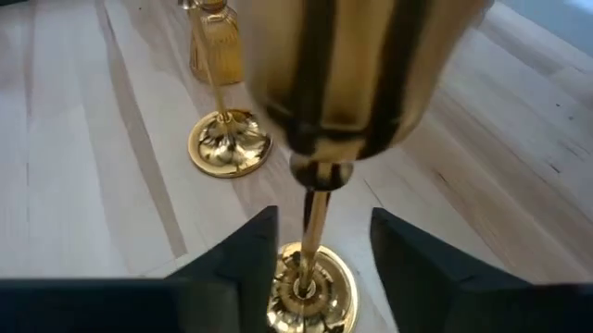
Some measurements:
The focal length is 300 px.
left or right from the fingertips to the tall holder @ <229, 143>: Left.
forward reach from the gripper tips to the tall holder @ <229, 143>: 12.2 cm.
